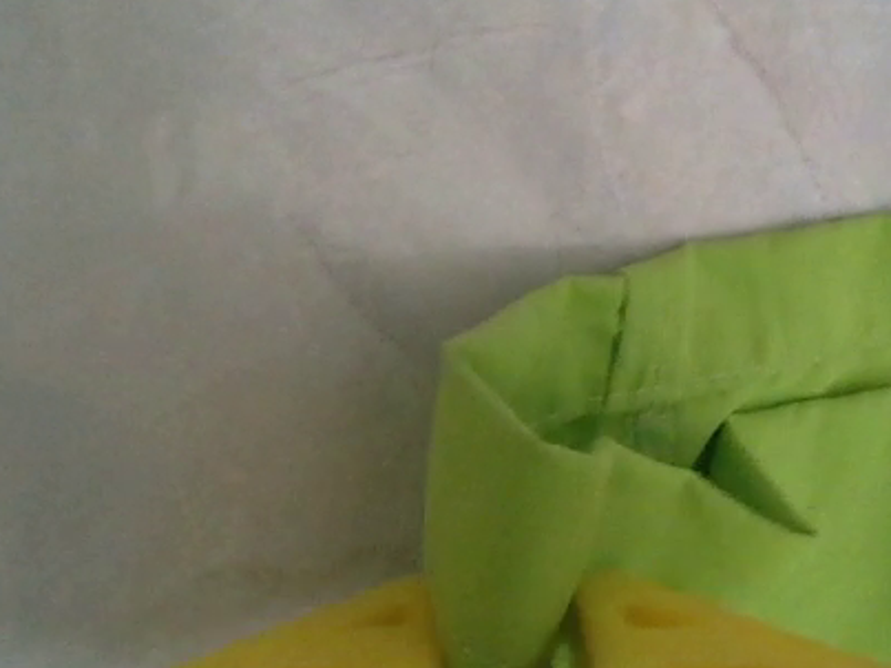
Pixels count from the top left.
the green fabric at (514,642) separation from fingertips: 18 millimeters
